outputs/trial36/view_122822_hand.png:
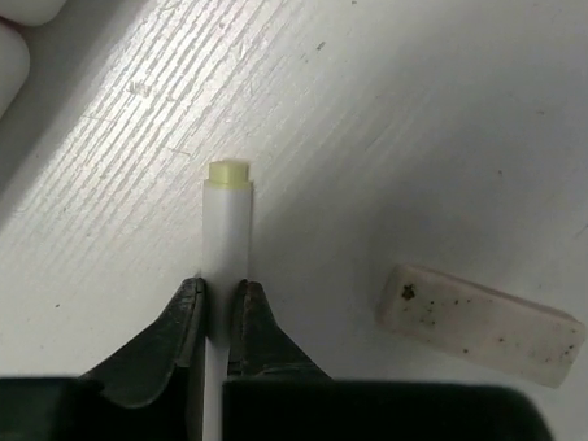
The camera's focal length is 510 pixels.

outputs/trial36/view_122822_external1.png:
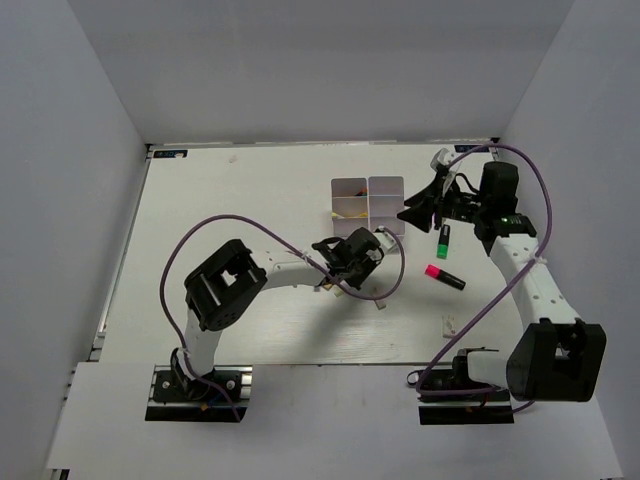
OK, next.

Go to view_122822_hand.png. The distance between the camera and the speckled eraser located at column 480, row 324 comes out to six inches.
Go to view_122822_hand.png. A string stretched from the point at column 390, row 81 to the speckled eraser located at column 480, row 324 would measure three inches.
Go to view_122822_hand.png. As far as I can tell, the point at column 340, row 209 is six inches from the camera.
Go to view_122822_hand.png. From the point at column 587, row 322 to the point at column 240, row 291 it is four inches.
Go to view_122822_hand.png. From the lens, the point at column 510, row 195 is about six inches away.
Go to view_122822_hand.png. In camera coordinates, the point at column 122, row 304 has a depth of six inches.
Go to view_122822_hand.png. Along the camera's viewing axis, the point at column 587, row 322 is six inches out.
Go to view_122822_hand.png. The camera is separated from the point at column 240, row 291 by five inches.
